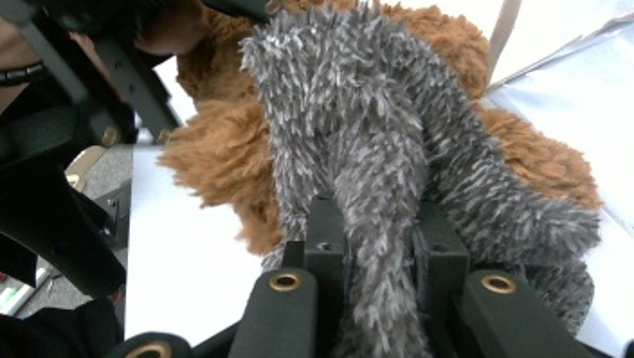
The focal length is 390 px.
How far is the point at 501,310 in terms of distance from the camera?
0.06m

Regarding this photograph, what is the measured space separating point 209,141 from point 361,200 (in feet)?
0.28

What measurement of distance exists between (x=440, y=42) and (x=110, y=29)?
143mm

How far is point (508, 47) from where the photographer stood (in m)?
0.31

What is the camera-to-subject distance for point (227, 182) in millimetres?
145

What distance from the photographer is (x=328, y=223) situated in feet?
0.28

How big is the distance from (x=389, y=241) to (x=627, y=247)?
17.7 centimetres

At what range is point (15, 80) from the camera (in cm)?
33.0

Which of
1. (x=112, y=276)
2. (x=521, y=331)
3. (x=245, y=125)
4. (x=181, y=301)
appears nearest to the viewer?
(x=521, y=331)

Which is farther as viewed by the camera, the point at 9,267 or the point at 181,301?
the point at 9,267

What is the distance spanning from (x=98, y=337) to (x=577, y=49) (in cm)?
47.7

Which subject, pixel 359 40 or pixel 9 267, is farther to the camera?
pixel 9 267

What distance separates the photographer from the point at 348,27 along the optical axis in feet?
0.37

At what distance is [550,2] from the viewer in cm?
32.9

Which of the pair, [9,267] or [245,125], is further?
[9,267]

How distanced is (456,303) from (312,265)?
28mm

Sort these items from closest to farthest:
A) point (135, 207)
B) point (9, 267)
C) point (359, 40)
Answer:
point (359, 40)
point (135, 207)
point (9, 267)

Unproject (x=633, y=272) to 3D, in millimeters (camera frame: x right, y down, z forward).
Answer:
(151, 45, 179)

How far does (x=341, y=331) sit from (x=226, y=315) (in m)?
0.18

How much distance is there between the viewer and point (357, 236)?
0.270 ft

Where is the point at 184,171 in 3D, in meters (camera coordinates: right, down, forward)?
(-0.052, -0.003, 0.154)

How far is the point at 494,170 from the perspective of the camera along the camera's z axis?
0.332 feet

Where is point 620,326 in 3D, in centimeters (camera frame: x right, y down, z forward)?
(13.6, 6.6, 16.7)
